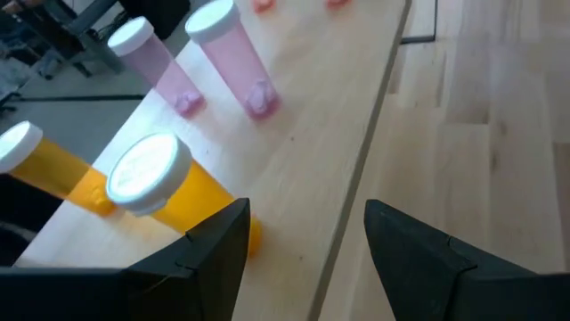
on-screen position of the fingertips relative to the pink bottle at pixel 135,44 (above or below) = below
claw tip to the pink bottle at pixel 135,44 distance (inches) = 6
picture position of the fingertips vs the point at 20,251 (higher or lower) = higher
